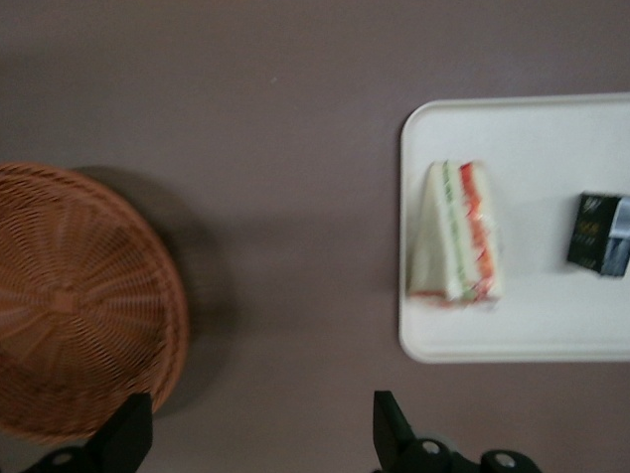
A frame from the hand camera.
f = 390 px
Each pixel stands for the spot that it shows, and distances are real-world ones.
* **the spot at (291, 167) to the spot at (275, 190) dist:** 0.029 m
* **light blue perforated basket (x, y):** light blue perforated basket not visible
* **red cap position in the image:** red cap not visible
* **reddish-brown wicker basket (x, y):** (76, 297)
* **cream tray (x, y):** (535, 129)
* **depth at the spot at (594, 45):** 0.367 m
